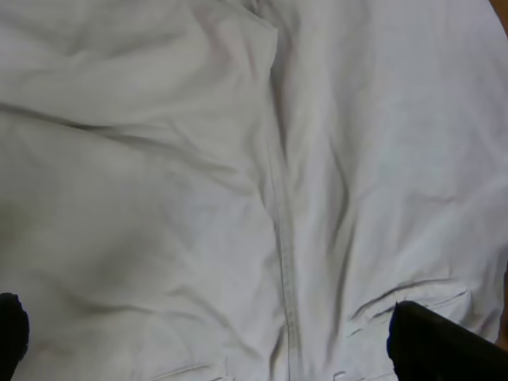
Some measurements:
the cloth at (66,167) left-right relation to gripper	left
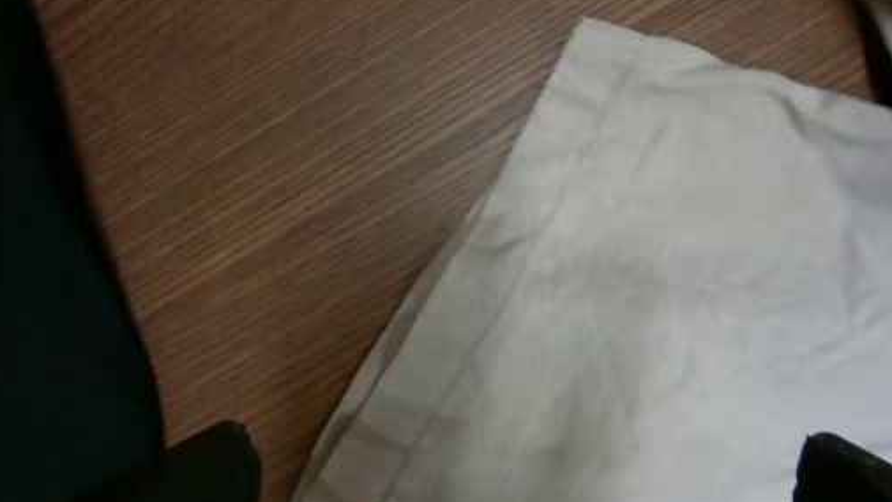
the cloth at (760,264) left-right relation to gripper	right
